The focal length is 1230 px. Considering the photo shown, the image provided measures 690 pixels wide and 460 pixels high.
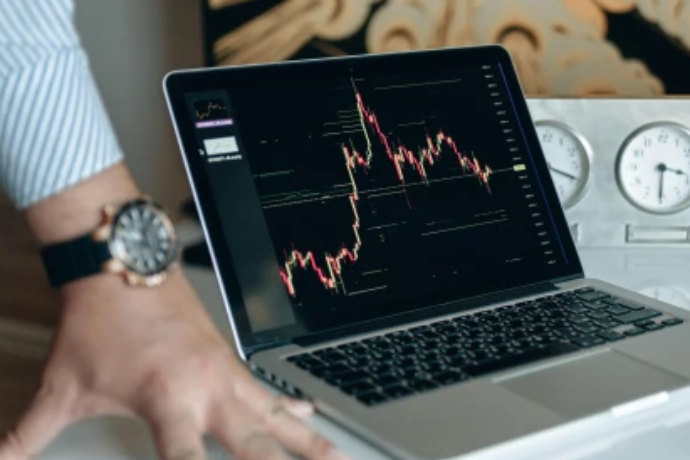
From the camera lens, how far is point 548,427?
78 cm

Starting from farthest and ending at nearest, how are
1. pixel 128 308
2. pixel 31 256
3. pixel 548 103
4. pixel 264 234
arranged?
pixel 31 256 → pixel 548 103 → pixel 264 234 → pixel 128 308

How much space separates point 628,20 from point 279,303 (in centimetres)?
76

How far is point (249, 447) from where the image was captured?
29.9 inches

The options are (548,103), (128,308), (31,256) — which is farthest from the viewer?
(31,256)

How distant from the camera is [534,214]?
3.57 feet

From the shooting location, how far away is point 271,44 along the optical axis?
168 centimetres

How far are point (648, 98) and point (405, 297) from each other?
0.39 metres

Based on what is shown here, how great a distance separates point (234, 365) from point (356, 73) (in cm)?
35

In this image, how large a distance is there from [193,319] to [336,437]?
0.41ft

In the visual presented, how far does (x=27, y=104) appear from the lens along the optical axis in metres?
0.83

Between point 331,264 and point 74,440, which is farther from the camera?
point 331,264

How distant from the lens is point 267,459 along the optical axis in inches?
29.5

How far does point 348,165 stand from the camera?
1.03m

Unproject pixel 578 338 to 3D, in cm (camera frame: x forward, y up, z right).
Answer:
(93, -8, 18)

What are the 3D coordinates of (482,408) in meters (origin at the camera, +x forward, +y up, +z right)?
(0.81, -0.12, 0.09)

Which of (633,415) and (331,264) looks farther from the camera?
(331,264)

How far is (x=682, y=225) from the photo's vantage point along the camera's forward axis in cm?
122

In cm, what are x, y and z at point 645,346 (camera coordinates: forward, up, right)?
(92, -9, 23)

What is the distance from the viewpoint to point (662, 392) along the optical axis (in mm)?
832

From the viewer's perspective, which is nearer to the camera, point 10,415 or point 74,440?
point 74,440

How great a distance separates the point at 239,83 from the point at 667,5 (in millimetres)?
686

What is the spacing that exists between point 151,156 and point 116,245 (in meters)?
1.13
